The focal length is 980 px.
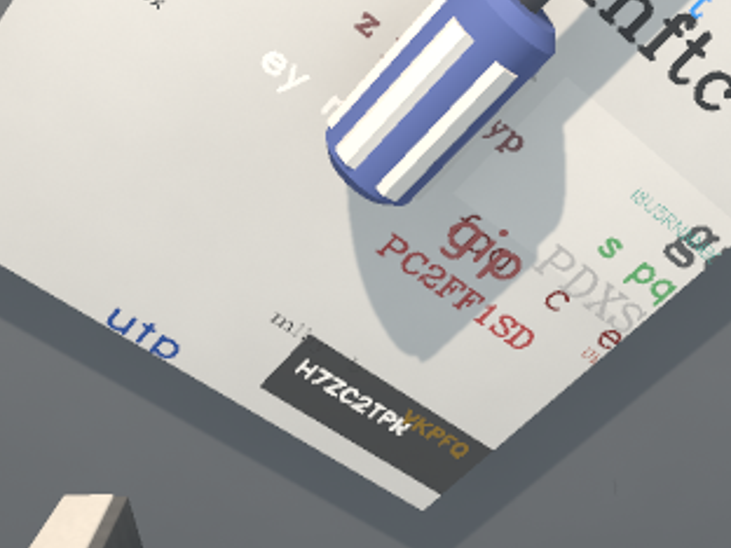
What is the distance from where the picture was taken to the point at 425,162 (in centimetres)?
20.3

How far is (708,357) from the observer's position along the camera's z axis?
0.272m

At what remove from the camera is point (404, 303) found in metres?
0.254

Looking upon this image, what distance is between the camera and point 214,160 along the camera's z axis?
0.236 m

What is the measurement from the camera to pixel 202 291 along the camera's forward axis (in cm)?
25.7

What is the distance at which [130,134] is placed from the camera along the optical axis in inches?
9.25

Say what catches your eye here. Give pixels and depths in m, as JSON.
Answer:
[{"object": "screwdriver", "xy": [486, 40], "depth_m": 0.188}, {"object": "book", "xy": [650, 94], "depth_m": 0.216}]

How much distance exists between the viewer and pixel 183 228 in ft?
0.812
